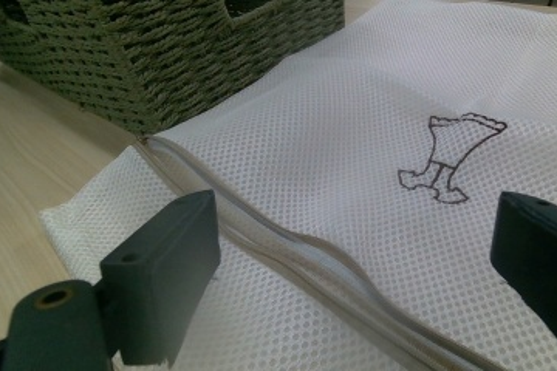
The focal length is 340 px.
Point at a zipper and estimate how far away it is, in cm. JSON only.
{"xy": [311, 263], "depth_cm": 17.1}
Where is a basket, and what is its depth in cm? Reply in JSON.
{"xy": [147, 59], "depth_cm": 22.9}
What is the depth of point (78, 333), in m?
0.052
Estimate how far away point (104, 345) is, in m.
0.051
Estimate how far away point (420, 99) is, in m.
0.257
